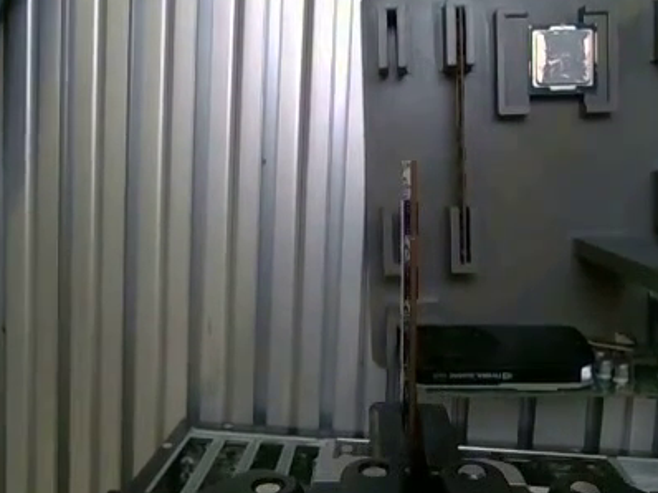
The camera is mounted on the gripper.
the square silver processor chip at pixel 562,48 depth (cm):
34.4
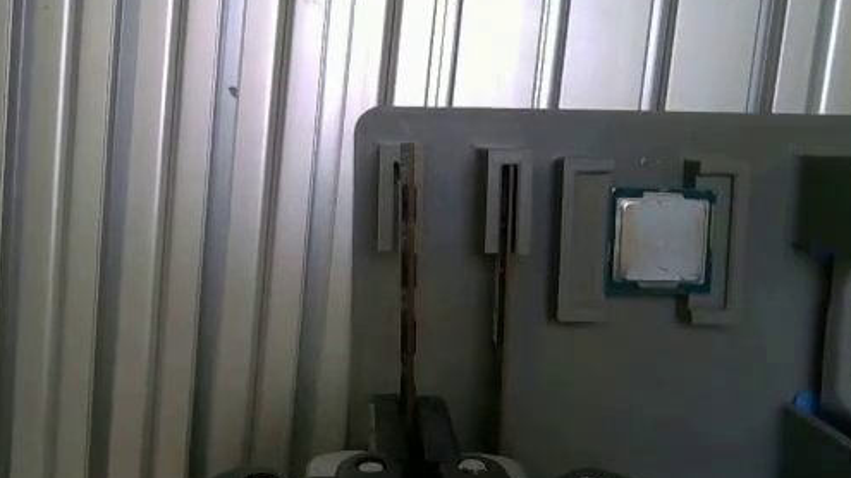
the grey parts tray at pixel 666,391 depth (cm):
24.8
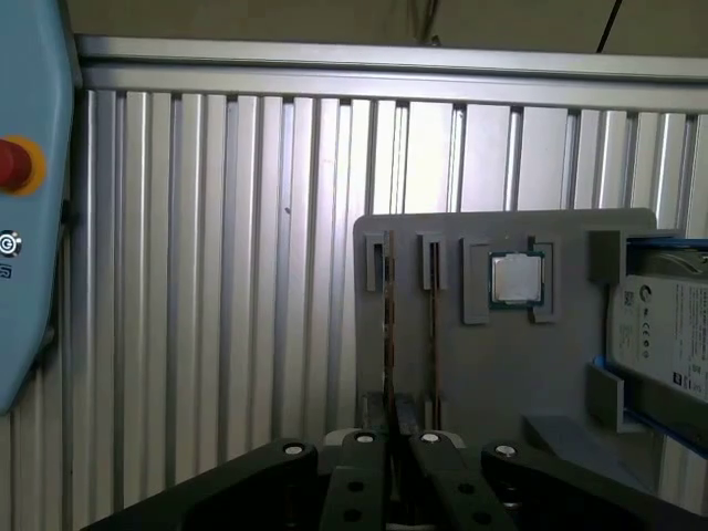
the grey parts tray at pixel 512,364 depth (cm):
30.0
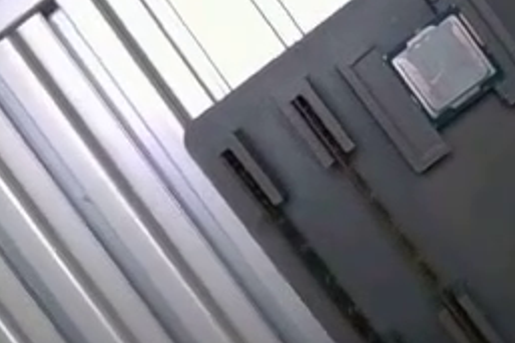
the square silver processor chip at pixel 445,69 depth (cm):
32.1
